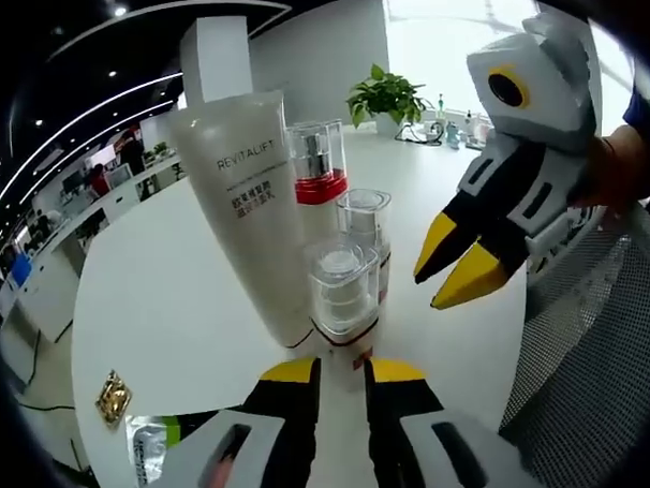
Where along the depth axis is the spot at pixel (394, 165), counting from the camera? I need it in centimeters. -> ~58.1 centimeters
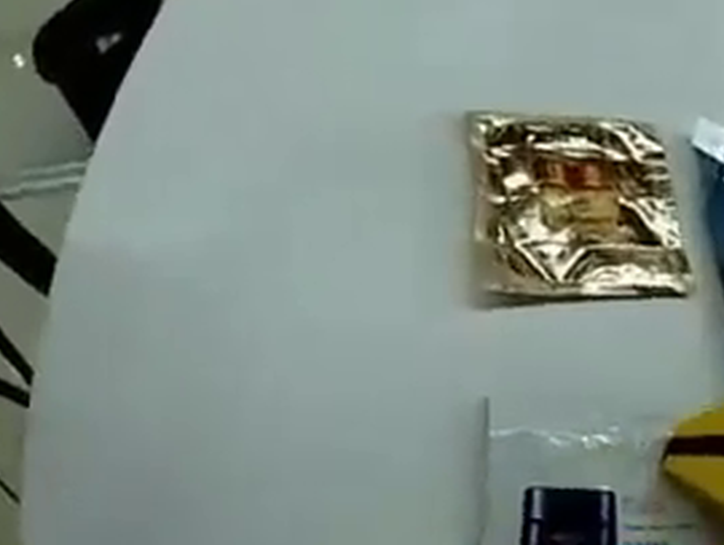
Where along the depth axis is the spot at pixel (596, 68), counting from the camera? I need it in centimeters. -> ~18.0 centimeters
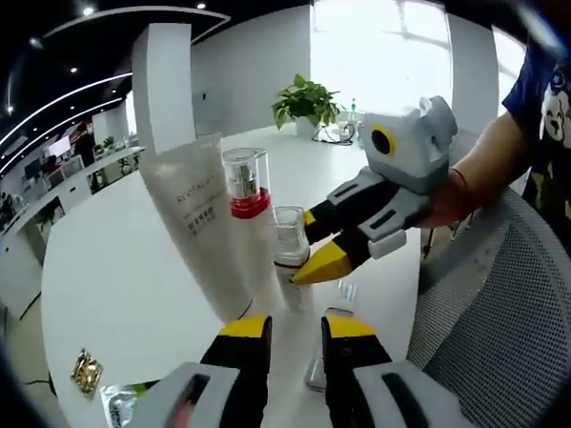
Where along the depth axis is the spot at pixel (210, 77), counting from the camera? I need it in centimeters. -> ~263.0 centimeters
